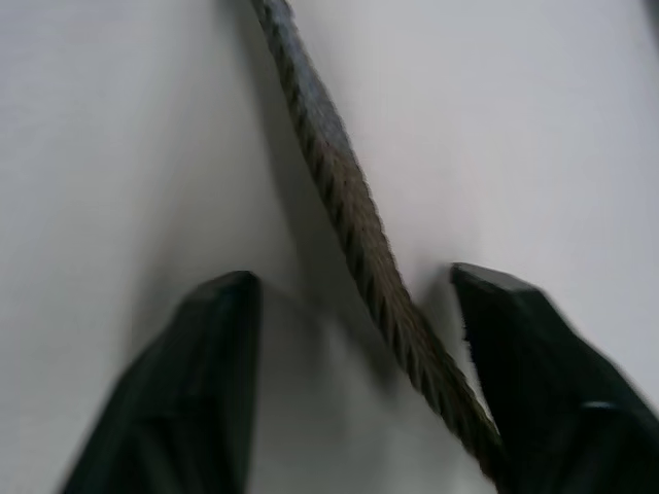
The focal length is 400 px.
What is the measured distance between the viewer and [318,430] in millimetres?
90

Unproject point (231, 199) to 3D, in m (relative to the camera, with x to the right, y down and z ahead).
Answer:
(-0.023, -0.010, 0.096)

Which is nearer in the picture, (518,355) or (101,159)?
(518,355)

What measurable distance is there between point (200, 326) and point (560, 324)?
0.200 feet

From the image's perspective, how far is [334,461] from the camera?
8.9cm

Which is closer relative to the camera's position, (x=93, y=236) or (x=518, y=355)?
(x=518, y=355)

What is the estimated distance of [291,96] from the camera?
95 millimetres

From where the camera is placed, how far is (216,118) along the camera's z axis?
0.098 meters

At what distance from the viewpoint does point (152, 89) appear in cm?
9.7

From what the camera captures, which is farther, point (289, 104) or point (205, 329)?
point (289, 104)

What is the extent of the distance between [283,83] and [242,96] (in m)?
0.011

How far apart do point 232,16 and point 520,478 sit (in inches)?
4.64

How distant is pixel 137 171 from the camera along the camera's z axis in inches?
3.68

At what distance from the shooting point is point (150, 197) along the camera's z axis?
0.305 ft

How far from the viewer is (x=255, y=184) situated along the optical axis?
0.096m

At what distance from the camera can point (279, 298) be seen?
0.094m

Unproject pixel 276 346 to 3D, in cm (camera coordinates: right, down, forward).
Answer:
(-1.2, 2.4, 9.2)

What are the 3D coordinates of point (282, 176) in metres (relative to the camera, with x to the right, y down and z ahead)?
(-0.011, -0.016, 0.097)

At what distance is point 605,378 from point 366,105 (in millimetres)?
77

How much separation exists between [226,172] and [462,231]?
0.062 m
